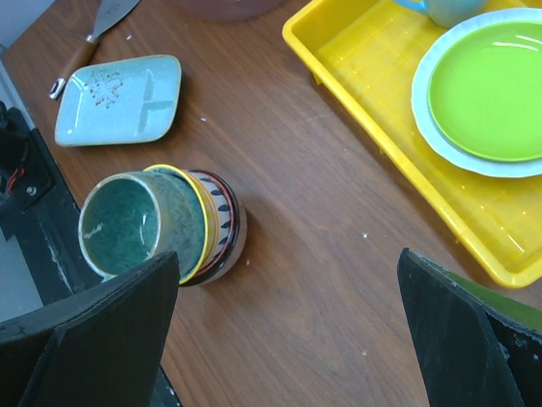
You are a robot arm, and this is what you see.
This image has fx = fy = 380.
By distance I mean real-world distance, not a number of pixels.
distance pixel (236, 17) to pixel (429, 79):
311 millimeters.
range to pixel (236, 17):
565 millimeters.
pixel (499, 102) vs pixel (194, 132) nearer:
Pixel (499, 102).
lens-to-pixel (342, 398) distance:
376 millimeters.
pixel (243, 166) z distance from camera:
492 millimeters.
